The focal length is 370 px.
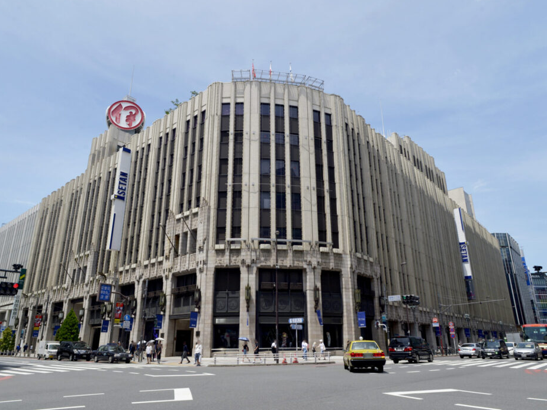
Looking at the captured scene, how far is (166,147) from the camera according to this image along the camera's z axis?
171ft

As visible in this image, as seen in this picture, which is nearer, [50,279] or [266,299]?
[266,299]

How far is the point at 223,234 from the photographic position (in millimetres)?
40641

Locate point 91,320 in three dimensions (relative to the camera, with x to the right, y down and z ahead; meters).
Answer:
(-25.97, 16.57, 52.81)

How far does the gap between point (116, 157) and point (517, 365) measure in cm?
5812

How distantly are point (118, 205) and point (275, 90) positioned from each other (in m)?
27.9

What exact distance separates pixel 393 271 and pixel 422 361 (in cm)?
1912

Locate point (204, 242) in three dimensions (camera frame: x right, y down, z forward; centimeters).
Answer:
(-739, 407, 3986)

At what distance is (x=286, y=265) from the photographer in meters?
39.1

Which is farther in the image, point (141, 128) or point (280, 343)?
point (141, 128)

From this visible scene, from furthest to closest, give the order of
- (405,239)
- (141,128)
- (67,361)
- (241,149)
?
(141,128) → (405,239) → (241,149) → (67,361)

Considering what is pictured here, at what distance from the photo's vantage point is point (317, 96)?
48154 mm

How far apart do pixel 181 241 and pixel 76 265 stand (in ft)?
88.8

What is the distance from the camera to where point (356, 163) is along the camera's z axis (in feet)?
161

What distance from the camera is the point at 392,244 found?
5232 centimetres

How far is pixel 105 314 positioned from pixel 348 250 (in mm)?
32435

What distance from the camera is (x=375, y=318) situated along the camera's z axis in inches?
1710

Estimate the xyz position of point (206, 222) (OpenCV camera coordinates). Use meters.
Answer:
(-7.29, 1.88, 40.76)

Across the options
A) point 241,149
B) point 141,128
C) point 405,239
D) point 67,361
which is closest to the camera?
point 67,361

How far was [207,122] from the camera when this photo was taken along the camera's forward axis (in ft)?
151

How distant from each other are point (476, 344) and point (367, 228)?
64.5 feet

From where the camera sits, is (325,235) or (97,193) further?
(97,193)

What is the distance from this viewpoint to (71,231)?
6501cm
